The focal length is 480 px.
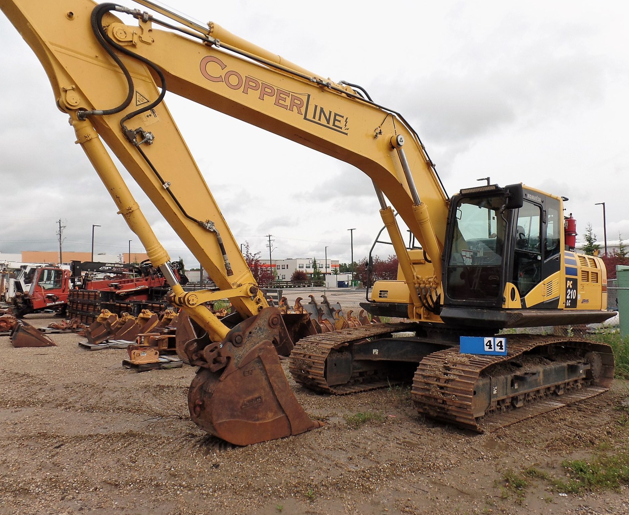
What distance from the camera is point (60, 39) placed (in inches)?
151

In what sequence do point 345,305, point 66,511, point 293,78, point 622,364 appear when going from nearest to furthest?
point 66,511 → point 293,78 → point 622,364 → point 345,305

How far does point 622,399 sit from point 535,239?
2.68 m

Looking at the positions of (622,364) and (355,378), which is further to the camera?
(622,364)

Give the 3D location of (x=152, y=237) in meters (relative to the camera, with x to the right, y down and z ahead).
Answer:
(-1.42, -0.18, 4.23)

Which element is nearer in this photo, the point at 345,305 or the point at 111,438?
the point at 111,438

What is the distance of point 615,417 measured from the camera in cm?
574

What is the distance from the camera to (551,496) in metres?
3.63

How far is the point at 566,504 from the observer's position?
3.51m

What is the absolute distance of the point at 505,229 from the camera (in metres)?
5.72

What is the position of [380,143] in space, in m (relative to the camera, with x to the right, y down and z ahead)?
(0.77, -1.33, 5.61)

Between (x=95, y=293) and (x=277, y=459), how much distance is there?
51.4ft

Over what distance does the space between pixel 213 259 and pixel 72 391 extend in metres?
3.93

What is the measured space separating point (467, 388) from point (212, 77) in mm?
3871

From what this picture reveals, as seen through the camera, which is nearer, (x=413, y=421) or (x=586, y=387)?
(x=413, y=421)

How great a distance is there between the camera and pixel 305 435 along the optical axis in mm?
4709

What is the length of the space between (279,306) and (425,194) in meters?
7.68

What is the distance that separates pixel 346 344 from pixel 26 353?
790cm

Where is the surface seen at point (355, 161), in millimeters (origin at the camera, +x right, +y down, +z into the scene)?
(470, -1103, 5516)

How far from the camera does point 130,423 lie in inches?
206

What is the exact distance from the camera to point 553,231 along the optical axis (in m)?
6.26

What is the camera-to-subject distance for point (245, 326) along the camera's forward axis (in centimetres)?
443

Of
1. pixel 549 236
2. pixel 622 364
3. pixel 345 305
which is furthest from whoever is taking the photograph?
pixel 345 305
